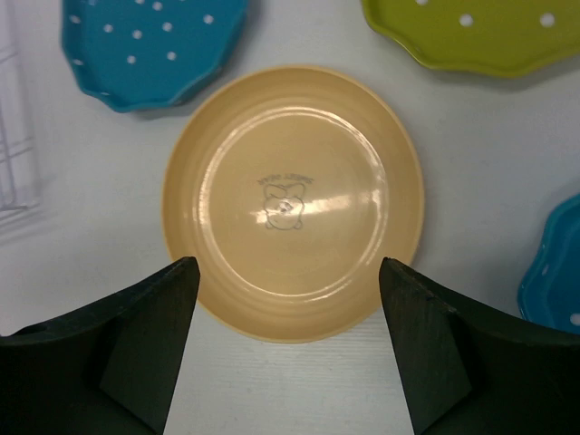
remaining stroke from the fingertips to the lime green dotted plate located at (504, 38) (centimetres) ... 15.4
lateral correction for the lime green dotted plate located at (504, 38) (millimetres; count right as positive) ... 139
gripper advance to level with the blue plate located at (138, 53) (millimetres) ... 238
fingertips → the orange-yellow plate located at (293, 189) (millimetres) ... 133
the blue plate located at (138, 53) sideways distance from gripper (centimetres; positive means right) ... -13.7
